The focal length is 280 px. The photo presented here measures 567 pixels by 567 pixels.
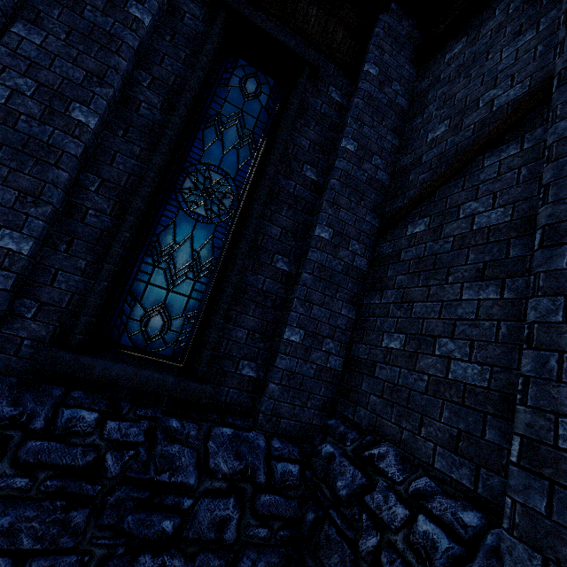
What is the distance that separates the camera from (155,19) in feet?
11.6

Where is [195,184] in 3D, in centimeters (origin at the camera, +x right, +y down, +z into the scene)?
(-123, -138, 396)

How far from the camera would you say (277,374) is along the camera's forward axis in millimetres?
3562

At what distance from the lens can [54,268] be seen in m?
3.02

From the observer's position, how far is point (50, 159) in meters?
2.86

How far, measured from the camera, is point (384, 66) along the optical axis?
474 cm

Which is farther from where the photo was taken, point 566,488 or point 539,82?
point 539,82

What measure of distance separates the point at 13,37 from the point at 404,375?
5316 mm

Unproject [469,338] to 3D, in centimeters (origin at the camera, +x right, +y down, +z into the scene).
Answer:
(171, 51, 260)

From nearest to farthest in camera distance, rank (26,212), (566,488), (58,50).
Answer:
1. (566,488)
2. (26,212)
3. (58,50)

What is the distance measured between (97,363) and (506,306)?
3924 mm

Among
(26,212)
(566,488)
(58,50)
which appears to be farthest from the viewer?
(58,50)

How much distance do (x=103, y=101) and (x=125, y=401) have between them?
332cm

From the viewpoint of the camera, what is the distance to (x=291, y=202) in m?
4.17

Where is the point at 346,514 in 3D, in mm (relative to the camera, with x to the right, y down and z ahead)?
(575, 2094, 2572)

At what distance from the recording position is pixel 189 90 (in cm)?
362

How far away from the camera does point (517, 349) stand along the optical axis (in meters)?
2.23

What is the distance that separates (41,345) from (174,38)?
13.4ft

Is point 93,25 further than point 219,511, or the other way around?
point 93,25

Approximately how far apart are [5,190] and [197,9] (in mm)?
3433

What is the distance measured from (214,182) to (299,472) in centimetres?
388

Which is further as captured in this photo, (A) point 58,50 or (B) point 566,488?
(A) point 58,50

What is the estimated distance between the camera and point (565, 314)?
1808 mm
